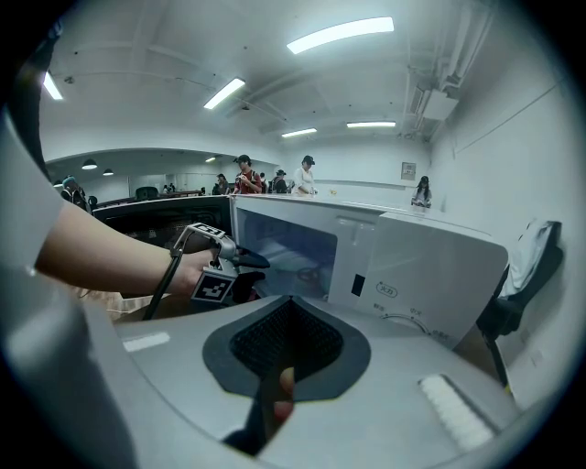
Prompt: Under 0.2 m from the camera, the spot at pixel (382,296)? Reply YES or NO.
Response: YES.

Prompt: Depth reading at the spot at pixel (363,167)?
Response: Approx. 3.94 m.

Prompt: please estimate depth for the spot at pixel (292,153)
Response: Approx. 5.19 m.

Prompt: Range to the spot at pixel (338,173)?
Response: Approx. 4.44 m.

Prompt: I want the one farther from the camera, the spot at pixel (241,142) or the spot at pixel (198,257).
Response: The spot at pixel (241,142).

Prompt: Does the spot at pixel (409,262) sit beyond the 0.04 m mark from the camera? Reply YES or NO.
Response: YES.

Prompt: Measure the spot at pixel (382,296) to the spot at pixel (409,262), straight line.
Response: Approx. 0.03 m.

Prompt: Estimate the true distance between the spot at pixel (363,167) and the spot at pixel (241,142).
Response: Approx. 4.13 m.

